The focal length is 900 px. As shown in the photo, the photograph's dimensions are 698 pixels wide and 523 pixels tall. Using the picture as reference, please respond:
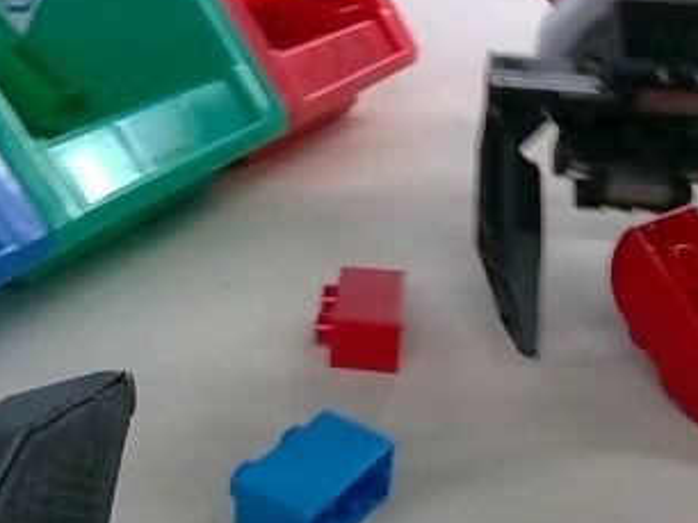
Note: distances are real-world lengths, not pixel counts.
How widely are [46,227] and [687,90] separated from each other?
0.169m

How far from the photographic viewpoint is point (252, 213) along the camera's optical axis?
0.328 meters

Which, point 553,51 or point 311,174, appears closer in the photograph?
point 553,51

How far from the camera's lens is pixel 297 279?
0.285 meters

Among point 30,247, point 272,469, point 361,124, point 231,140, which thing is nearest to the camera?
point 272,469

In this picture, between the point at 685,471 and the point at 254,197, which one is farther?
the point at 254,197

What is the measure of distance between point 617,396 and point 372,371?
65 mm

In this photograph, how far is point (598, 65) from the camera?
25.0cm

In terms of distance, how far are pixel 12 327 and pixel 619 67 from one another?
0.587 feet

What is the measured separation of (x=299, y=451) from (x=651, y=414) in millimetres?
97

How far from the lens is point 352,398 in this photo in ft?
0.755

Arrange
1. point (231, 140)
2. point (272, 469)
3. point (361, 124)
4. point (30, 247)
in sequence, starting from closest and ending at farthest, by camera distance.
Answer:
1. point (272, 469)
2. point (30, 247)
3. point (231, 140)
4. point (361, 124)

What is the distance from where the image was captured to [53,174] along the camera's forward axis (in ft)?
0.794

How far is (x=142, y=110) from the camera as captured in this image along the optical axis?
284 mm

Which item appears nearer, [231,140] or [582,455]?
[582,455]

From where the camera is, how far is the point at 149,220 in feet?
1.041

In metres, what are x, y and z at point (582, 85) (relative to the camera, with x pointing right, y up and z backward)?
(0.063, 0.047, -0.247)

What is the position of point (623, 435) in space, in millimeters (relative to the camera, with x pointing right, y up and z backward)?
(69, -44, -219)

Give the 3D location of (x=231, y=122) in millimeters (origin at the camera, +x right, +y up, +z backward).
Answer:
(-40, 47, -312)

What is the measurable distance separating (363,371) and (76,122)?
179 mm

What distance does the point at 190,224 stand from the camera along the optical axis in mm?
317

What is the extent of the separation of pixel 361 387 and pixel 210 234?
10.2cm

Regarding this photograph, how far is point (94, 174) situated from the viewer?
25.5cm
